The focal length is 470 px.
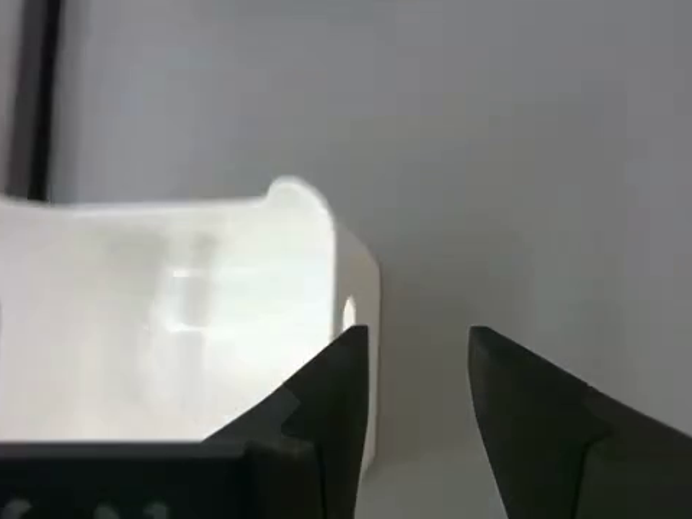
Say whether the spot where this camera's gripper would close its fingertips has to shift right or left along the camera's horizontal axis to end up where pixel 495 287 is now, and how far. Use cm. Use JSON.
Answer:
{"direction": "right", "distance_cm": 5.1}

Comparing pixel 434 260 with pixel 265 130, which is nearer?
pixel 434 260

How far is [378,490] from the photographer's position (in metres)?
0.218

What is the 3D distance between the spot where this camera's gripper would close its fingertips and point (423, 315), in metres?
0.113

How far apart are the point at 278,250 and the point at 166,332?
0.081 m

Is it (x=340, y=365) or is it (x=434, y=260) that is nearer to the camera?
(x=340, y=365)

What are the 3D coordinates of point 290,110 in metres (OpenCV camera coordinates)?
(-0.029, -0.080, 0.254)

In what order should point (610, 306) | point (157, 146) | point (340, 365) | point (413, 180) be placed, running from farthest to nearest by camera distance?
point (157, 146)
point (413, 180)
point (610, 306)
point (340, 365)

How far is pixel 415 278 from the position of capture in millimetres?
222

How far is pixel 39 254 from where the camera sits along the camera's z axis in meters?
0.242

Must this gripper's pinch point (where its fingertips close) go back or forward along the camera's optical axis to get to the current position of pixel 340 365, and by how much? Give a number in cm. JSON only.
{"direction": "back", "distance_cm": 2.6}

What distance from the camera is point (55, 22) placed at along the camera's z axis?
315mm

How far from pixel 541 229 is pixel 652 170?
0.053 metres

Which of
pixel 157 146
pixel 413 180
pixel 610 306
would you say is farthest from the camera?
pixel 157 146

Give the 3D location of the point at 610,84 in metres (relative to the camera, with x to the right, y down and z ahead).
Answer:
(0.119, -0.079, 0.202)

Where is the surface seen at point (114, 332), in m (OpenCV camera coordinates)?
(-0.127, 0.040, 0.265)

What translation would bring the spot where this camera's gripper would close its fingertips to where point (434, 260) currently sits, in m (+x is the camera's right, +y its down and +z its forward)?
(0.025, -0.020, 0.112)

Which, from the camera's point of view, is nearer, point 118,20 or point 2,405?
point 2,405

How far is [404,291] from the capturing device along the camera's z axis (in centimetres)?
22.3

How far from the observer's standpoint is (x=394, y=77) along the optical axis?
0.237 meters

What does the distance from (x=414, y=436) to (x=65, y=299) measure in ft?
0.635

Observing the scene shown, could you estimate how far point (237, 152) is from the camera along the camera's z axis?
0.262 meters

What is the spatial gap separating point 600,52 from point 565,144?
45mm

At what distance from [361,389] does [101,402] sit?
22.7 centimetres

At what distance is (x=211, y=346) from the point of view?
0.253m

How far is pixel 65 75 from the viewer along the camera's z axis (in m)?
0.309
